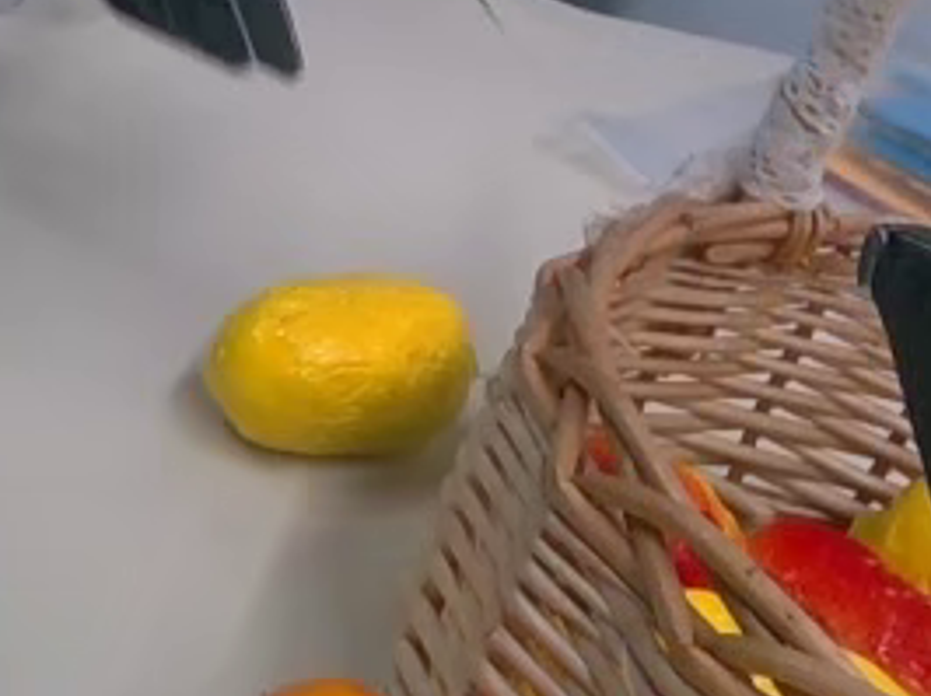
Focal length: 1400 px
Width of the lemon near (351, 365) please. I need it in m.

Close to 0.044 metres.

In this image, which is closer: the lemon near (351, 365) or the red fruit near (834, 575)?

The red fruit is closer to the camera.

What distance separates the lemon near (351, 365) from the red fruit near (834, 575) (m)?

Around 0.116 metres.

